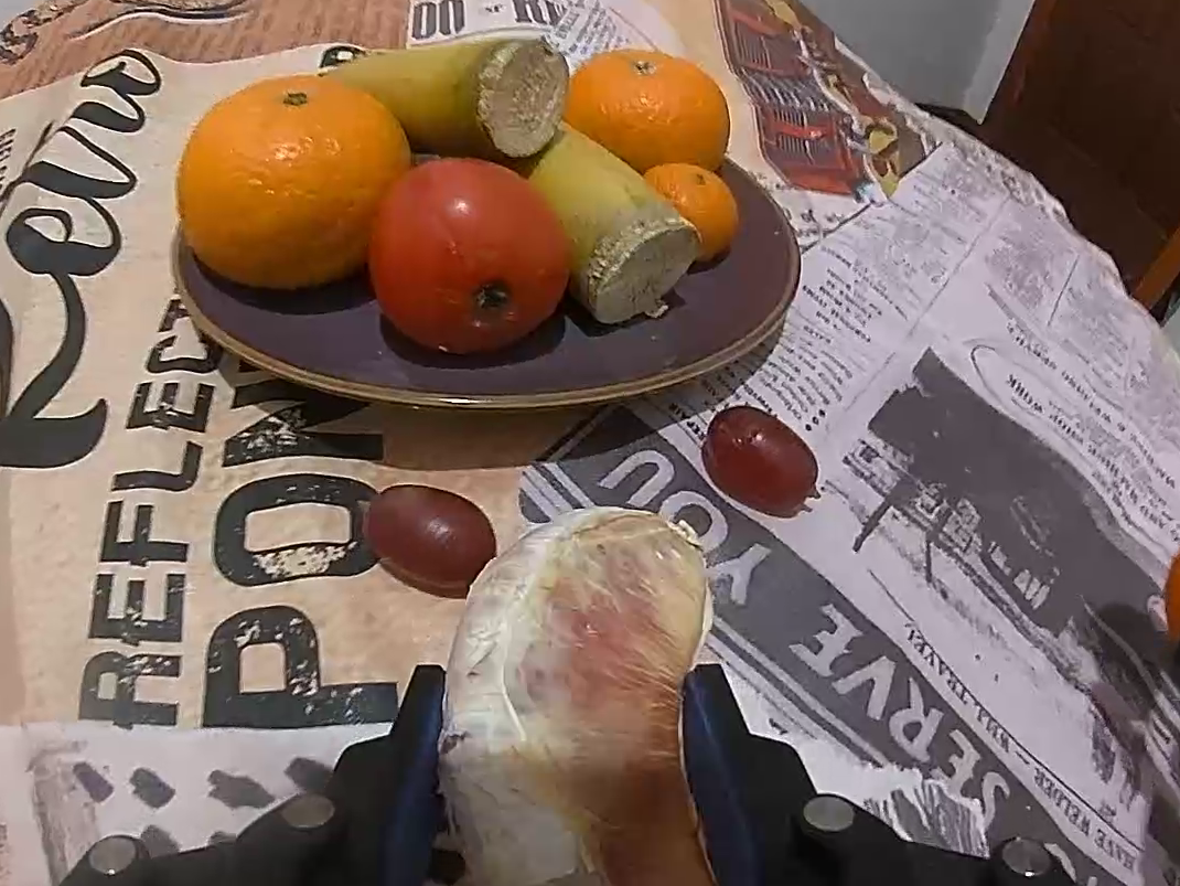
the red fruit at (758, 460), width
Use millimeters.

Maybe 29 mm.

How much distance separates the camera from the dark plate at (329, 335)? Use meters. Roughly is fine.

Estimated at 0.16 m.

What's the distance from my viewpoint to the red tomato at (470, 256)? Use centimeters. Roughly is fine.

It's roughly 14 cm from the lens.

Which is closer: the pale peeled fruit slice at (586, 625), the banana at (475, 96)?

The pale peeled fruit slice is nearer the lens.

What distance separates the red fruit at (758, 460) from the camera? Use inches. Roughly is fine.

About 6 in from the camera.

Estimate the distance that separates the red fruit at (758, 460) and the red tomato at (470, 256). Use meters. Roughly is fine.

Roughly 0.08 m in a straight line.

